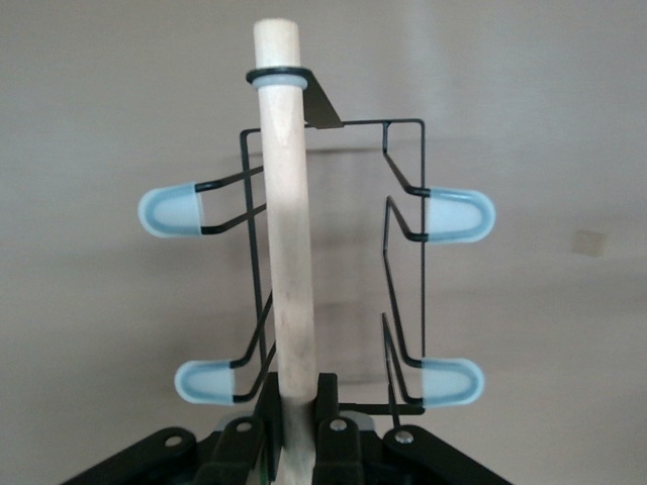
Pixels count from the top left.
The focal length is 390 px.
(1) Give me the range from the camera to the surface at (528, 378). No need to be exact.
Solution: Roughly 41 centimetres.
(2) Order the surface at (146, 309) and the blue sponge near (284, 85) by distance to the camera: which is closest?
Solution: Blue sponge not visible.
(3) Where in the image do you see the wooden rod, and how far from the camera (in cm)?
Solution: (285, 221), 12 centimetres
